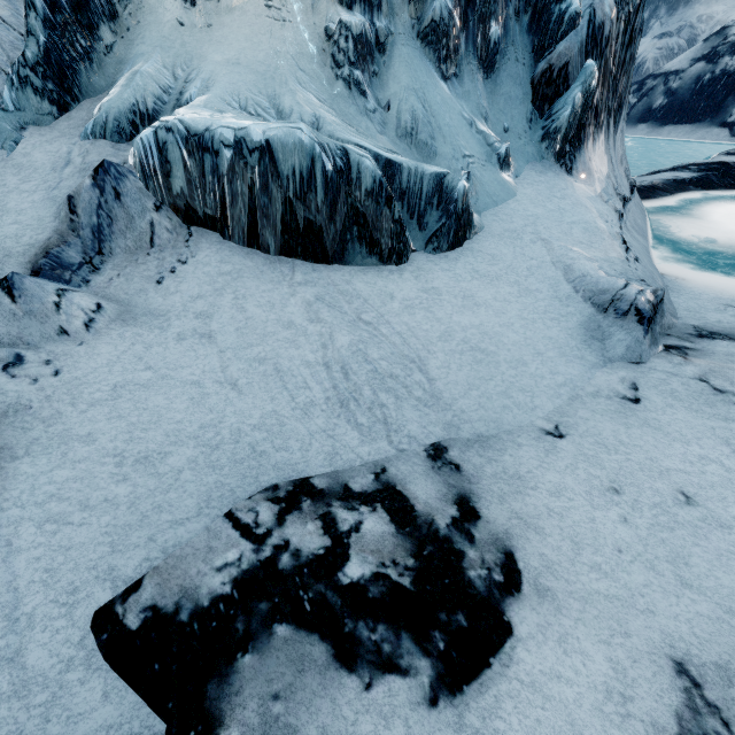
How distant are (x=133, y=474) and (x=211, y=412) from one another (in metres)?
0.77

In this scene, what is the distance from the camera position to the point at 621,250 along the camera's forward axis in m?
7.05

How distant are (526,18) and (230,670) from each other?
39.0 ft

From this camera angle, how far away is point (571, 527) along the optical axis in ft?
10.1

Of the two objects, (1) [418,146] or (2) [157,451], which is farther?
(1) [418,146]

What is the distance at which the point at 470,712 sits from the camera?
2098mm

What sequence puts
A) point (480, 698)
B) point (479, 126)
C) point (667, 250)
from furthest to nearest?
point (667, 250), point (479, 126), point (480, 698)

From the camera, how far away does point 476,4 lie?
288 inches

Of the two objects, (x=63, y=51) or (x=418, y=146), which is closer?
(x=63, y=51)

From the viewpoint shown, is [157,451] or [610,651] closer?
[610,651]

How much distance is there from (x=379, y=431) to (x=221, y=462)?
4.81 ft

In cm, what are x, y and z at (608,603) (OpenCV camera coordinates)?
(171, 168, 261)

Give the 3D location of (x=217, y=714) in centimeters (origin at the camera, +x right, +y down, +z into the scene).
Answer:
(-85, 196, 208)

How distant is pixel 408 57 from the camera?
22.4 feet

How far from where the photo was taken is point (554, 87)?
8.24 m

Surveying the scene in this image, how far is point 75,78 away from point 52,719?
23.0 ft

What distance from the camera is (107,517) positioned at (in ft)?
8.65

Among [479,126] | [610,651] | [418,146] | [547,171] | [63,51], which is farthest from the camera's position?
[547,171]

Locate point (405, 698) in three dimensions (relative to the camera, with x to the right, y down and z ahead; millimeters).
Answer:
(223, 1921, 2131)

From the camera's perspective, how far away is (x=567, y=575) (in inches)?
108

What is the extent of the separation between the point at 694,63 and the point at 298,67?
37.1 m

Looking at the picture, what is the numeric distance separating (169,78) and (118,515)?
19.9ft

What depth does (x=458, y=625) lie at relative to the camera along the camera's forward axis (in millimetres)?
2393
